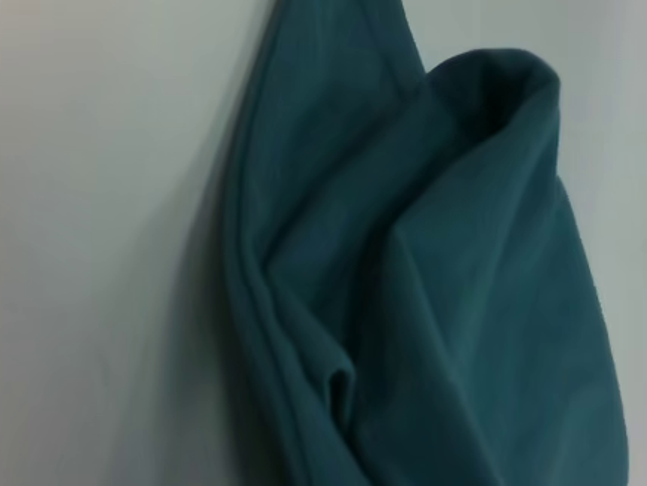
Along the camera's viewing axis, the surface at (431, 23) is 13 in out.
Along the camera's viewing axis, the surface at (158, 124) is 7 in out.
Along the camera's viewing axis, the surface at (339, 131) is 10 in out.
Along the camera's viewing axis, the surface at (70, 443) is 6 in out.
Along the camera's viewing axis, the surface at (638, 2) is 33 in out.
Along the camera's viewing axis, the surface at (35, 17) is 6 in out.
